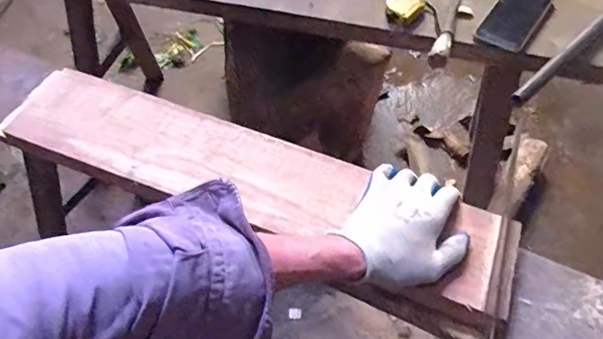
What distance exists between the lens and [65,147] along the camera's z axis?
0.60 metres

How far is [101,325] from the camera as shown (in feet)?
0.94

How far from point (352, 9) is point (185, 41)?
831 mm

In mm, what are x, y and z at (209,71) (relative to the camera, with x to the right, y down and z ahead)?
(-274, -289, 1387)

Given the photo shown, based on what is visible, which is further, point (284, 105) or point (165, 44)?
point (165, 44)

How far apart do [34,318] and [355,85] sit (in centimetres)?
79.8

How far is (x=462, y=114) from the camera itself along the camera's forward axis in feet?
4.12

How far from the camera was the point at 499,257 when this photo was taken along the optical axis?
0.49 meters

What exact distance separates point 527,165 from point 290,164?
2.459ft

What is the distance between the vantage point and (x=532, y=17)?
2.575 feet

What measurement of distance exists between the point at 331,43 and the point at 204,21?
0.74 meters

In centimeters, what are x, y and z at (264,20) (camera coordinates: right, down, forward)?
(-6.8, -26.9, 85.8)

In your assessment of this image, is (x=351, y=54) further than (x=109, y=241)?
Yes

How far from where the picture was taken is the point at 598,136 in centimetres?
129.6

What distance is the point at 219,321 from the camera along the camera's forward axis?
1.169 feet

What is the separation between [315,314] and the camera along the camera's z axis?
0.97 m

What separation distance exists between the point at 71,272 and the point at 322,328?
74.8cm

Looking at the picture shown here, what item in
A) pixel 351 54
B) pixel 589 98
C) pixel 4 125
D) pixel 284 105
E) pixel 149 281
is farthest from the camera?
pixel 589 98

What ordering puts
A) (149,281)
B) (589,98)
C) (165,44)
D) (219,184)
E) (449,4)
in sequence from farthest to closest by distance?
(165,44), (589,98), (449,4), (219,184), (149,281)

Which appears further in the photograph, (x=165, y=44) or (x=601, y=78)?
(x=165, y=44)

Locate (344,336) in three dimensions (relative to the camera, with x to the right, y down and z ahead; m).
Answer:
(0.089, 0.346, 0.949)

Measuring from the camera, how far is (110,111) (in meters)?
0.63

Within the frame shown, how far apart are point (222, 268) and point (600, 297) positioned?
1.364ft
